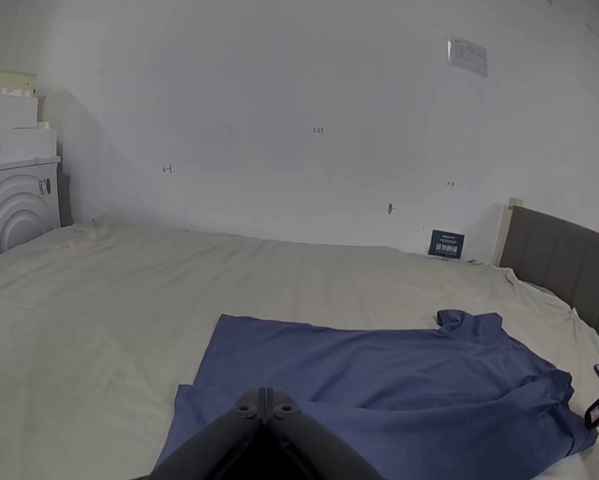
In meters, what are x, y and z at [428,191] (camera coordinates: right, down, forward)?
(0.563, -0.217, 1.130)

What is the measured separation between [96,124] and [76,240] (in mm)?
673

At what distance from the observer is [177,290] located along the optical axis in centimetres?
56.3

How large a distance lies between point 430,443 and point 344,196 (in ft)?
3.21

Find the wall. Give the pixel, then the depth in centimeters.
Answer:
(301, 71), 102.2 centimeters

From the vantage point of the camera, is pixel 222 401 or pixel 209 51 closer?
pixel 222 401

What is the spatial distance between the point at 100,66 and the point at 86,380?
4.838ft

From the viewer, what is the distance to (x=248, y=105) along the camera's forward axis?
3.480ft

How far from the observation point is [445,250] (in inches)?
46.68

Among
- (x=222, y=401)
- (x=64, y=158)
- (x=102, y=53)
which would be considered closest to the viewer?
(x=222, y=401)

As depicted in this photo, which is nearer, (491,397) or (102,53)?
(491,397)

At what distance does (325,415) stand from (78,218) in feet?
5.06

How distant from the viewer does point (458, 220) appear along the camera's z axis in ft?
3.79

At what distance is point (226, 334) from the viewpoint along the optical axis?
0.43 m

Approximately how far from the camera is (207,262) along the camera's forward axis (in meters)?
0.75

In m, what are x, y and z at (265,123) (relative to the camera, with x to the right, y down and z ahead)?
(-0.129, -0.481, 1.079)

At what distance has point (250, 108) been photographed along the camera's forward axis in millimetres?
1065

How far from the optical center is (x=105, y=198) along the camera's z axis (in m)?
1.16
